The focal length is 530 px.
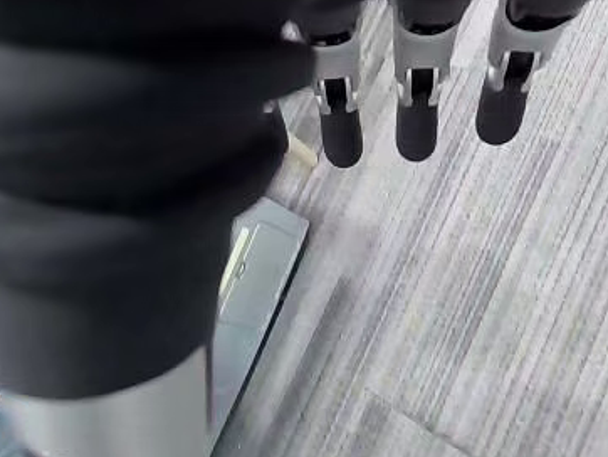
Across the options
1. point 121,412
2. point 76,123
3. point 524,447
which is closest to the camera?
point 76,123

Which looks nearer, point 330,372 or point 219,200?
point 219,200

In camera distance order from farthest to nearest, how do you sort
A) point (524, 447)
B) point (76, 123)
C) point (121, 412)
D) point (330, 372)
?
point (330, 372), point (524, 447), point (121, 412), point (76, 123)

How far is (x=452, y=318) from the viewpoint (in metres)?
0.593

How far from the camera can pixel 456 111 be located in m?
0.682

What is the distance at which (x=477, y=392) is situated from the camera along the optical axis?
1.816 feet

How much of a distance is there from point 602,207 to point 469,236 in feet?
0.462

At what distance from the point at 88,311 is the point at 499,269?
57.9cm

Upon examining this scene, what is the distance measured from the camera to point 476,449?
536 mm

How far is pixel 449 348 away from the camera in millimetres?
584

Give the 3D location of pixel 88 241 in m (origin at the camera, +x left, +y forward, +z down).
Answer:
(0.022, 0.055, 0.001)

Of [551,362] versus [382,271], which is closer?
[551,362]

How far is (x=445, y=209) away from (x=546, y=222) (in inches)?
4.60

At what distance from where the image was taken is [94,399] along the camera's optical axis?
6.8 cm

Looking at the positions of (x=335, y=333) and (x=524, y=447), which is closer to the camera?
(x=524, y=447)

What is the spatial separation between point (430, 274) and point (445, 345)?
0.278 feet

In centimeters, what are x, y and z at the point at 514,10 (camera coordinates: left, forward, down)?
(-4.3, 10.8, -4.5)

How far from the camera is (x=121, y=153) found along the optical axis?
5.3cm

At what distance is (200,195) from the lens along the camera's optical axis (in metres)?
0.061

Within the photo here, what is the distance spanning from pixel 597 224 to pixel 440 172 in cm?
19.0

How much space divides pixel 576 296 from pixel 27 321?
57.2 cm

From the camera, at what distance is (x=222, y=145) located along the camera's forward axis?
2.35 inches

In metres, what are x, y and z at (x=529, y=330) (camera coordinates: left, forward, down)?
(-0.238, 0.548, 0.107)
